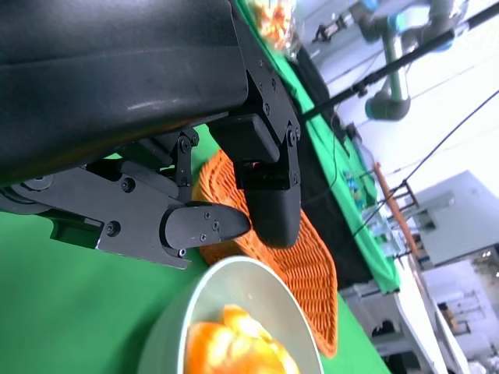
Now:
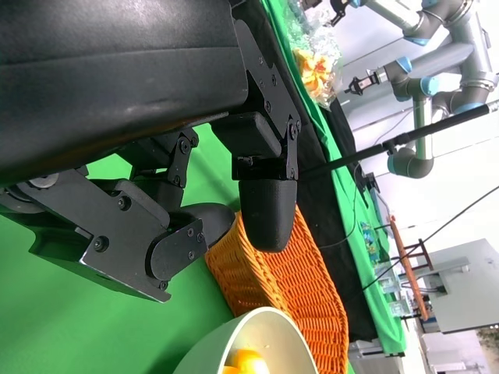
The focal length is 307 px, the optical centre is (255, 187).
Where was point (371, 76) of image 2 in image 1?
[337, 21]
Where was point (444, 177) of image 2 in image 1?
[424, 116]
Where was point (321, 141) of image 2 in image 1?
[291, 94]
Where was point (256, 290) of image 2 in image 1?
[229, 244]
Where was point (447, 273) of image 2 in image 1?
[435, 209]
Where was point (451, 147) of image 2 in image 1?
[427, 85]
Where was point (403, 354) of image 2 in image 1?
[398, 290]
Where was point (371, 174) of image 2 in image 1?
[351, 124]
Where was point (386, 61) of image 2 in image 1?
[350, 3]
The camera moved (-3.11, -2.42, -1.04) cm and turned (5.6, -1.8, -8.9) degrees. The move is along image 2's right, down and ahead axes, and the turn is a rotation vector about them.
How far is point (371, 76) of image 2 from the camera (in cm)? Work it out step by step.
Same point in image 1: (337, 21)
Lens distortion: small
Without the rotation = (337, 21) rotated by (-5.6, 1.8, 8.9) degrees = (365, 71)
Parallax in x = 365 - 371 = -6 px, too small to triangulate
Depth ≈ 137.4 cm
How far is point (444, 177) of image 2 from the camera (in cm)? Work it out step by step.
Same point in image 1: (424, 116)
Lens distortion: small
Without the rotation = (424, 116) rotated by (-5.6, 1.8, 8.9) degrees = (441, 174)
Parallax in x = 441 - 444 = -3 px, too small to triangulate
Depth ≈ 192.8 cm
